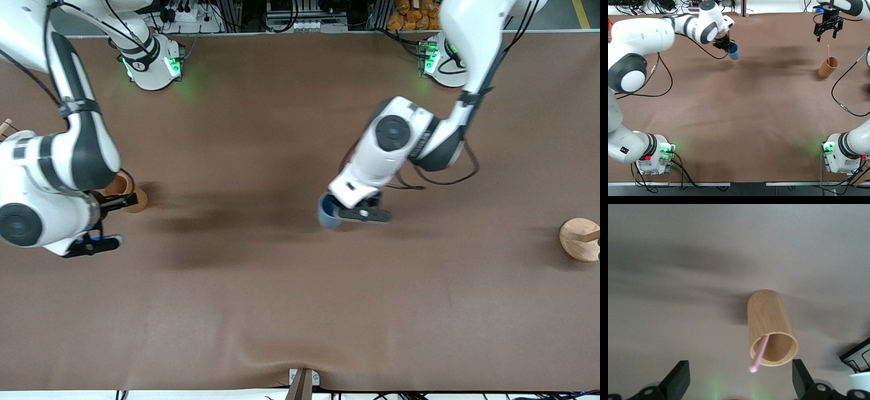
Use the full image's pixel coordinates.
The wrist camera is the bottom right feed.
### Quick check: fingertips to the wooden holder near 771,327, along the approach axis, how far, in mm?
Approx. 104 mm.

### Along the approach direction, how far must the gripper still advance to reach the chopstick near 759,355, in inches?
Approx. 1.8 in.

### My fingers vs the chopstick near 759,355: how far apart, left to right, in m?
0.019 m to the right.

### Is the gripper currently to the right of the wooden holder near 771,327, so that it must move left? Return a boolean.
False

